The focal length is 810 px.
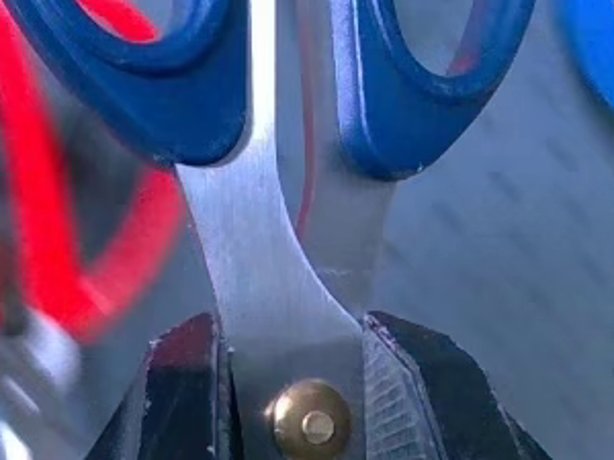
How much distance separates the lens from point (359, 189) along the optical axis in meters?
0.097

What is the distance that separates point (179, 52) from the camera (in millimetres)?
84

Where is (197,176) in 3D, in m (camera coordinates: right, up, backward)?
(-0.012, 0.006, -0.089)

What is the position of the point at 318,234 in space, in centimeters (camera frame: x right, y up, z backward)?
(0.1, -0.1, -9.5)

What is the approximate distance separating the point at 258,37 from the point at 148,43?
1.5cm

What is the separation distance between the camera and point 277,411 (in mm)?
89

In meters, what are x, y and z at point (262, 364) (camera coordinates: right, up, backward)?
(-0.005, -0.015, -0.090)

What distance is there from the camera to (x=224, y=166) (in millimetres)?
90

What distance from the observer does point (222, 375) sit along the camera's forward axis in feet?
0.264

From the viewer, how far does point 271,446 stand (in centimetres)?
9.0

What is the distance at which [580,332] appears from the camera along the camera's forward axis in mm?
346

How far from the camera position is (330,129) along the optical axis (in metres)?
0.095

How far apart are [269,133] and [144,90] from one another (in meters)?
0.016

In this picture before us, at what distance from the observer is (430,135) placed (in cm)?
9.8

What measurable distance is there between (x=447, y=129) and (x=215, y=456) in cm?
5.1
